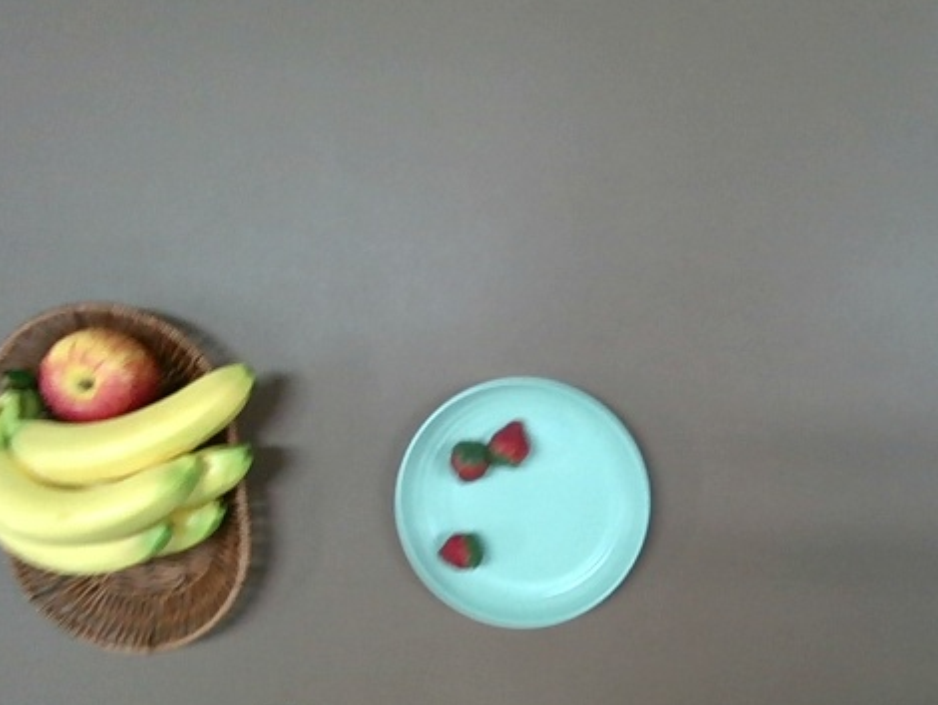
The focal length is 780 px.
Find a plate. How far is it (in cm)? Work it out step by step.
Location: (559, 520)
Edge pixels: (396, 503), (649, 503)
Size in pixels = 649 - 396 = 253 px
Physical size ≈ 20.0 cm
Depth = focal length · physical size / size in pixels = 780 · 20.0 / 253 = 61.7 cm
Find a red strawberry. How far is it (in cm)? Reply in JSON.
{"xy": [462, 550], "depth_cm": 61.0}
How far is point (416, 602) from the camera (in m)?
0.649
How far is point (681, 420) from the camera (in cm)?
61.9
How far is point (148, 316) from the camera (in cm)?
57.9
